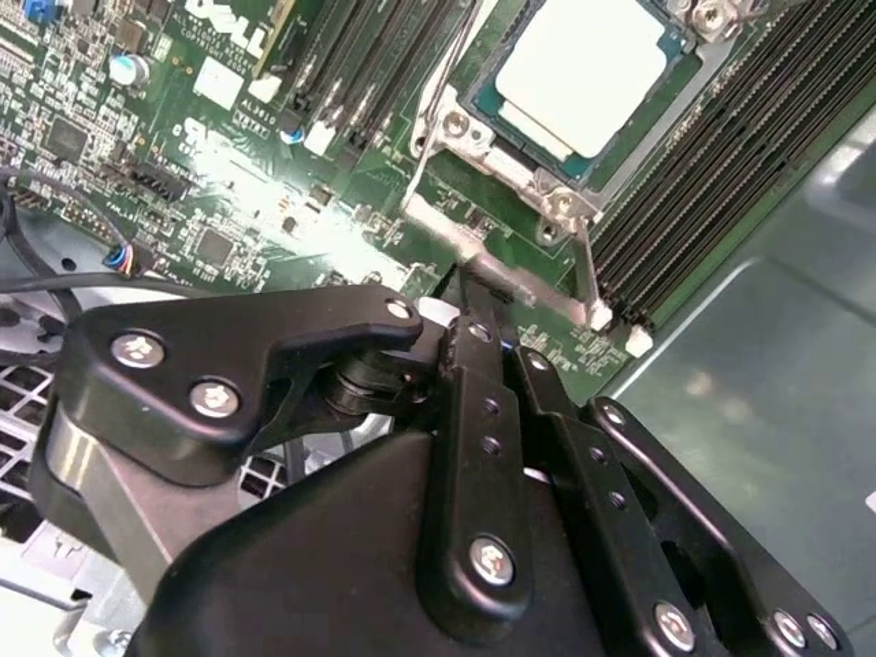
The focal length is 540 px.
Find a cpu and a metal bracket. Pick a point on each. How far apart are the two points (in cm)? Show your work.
Cpu: pixel (589, 70), depth: about 17.0 cm
Metal bracket: pixel (527, 170), depth: about 18.6 cm
Gap in the image plane: about 3.2 cm
Depth gap = 18.6 - 17.0 = 1.6 cm
Distance = sqrt(gap in the image plane^2 + depth gap^2) = sqrt(3.2^2 + 1.6^2) = 3.6 cm
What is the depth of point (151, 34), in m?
0.172
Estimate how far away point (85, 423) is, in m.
0.068
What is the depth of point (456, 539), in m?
0.065
